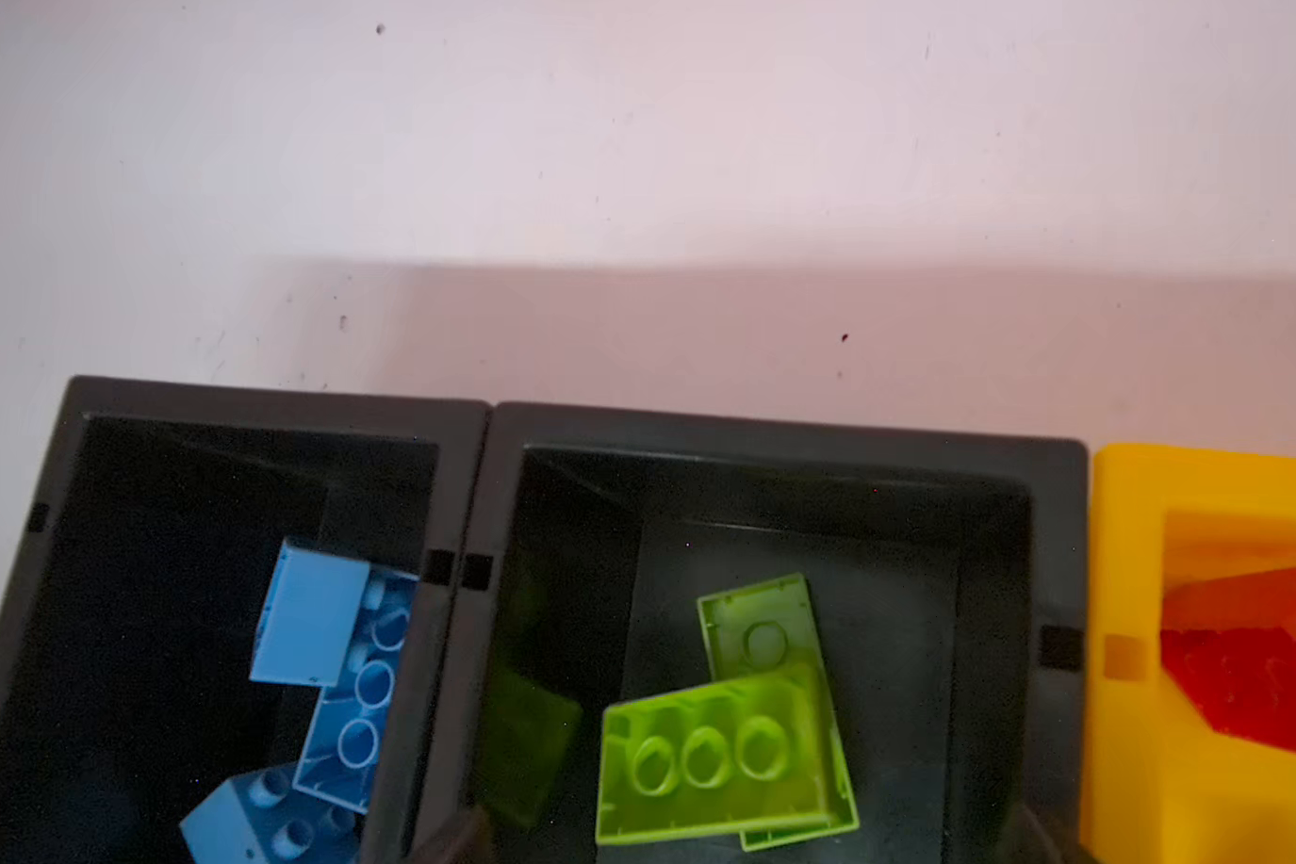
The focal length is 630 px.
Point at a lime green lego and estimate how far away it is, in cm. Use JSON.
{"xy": [715, 760], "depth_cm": 14.9}
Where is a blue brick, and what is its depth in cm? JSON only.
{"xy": [270, 839], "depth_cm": 18.0}
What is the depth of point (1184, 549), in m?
0.121
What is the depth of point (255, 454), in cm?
18.0
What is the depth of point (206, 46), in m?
0.297
